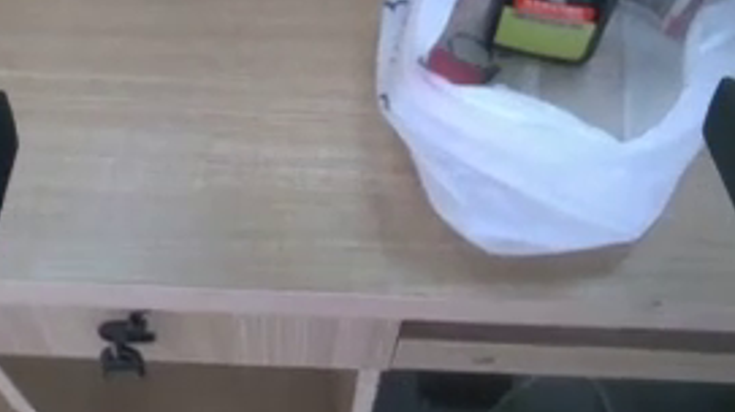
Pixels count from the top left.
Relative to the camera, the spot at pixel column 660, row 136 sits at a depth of 386 mm.
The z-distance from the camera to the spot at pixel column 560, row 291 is 445 mm.
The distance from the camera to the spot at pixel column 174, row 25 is 506 mm.
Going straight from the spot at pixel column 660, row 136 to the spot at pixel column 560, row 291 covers 95 mm.
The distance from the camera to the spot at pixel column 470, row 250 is 449 mm.
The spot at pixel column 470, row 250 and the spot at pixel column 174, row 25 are 210 mm apart.
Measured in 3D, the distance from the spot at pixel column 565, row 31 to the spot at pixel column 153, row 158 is 228 mm.
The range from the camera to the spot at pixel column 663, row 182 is 416 mm.
